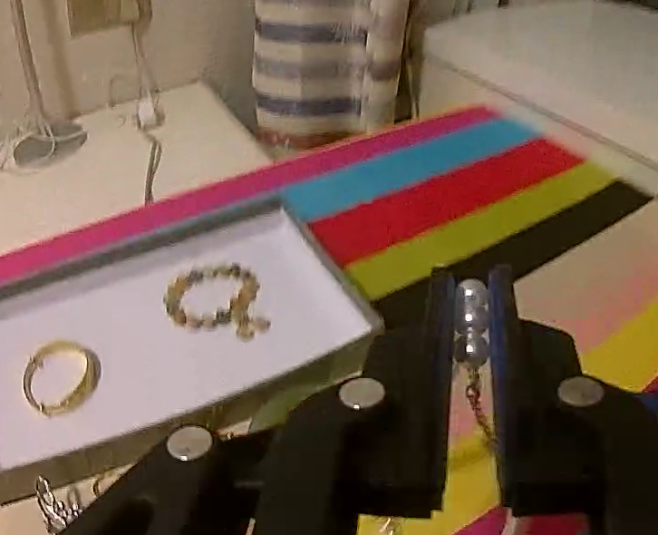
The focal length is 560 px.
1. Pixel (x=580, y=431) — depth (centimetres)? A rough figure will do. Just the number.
7
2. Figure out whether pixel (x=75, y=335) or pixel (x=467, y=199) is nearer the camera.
pixel (x=75, y=335)
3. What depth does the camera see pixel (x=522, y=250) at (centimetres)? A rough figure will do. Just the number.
43
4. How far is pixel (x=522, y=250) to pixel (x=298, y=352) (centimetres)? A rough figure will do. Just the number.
20
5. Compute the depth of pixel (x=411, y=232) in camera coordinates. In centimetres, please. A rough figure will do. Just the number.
46
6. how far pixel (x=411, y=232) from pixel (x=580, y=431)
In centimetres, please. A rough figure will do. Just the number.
40
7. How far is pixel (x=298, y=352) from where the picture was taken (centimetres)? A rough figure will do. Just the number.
37
